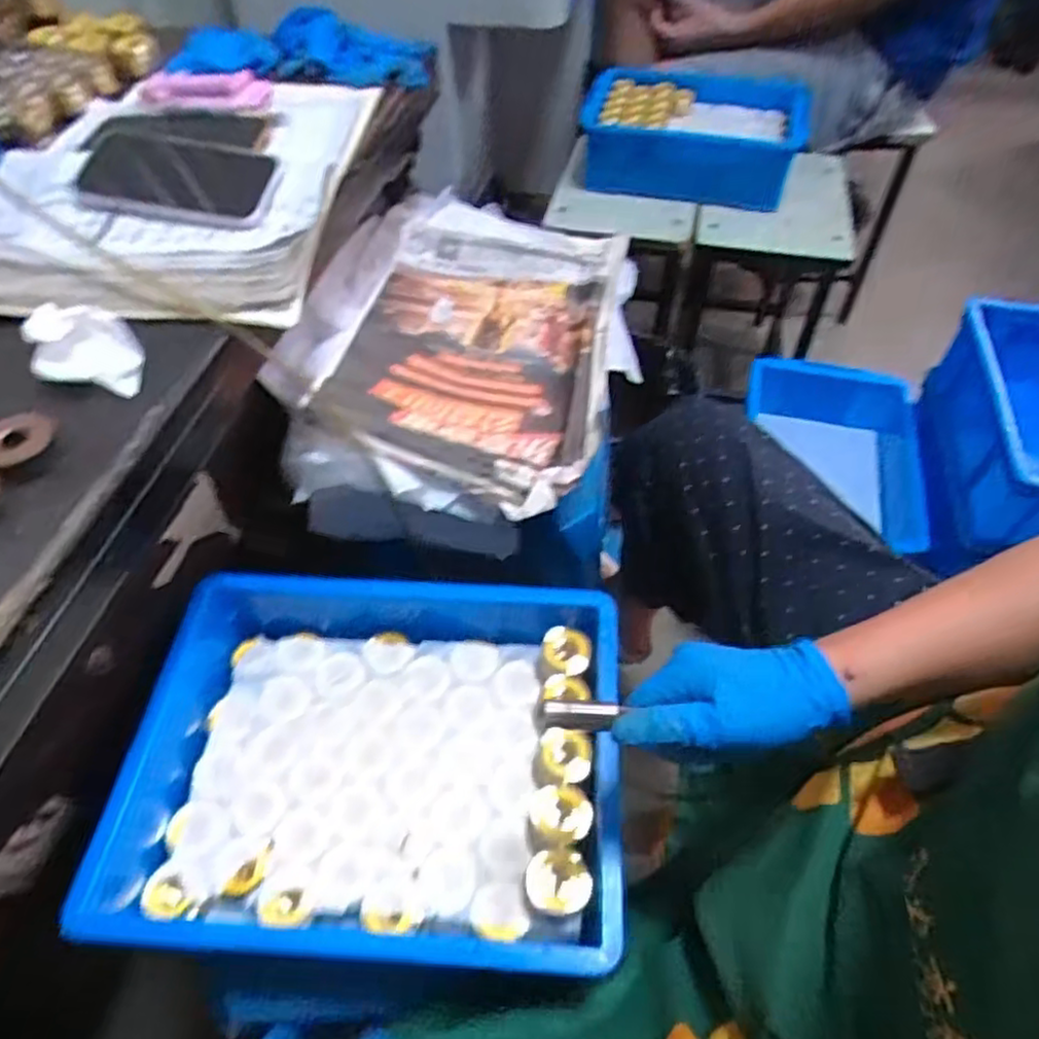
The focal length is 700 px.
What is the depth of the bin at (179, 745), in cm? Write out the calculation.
Edges: (66, 895), (624, 895)
Physical size ≈ 42.5 cm
Size in the image = 624 − 66 = 558 px
Depth = focal length × physical size / size in the image = 700 × 42.5 / 558 = 53.3 cm
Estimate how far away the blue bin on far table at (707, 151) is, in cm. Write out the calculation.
Edges: (580, 124), (807, 143)
Physical size ≈ 38.6 cm
Size in the image = √((807 − 580)² + (143 − 124)²) = 228 px
Depth = focal length × physical size / size in the image = 700 × 38.6 / 228 = 118.5 cm
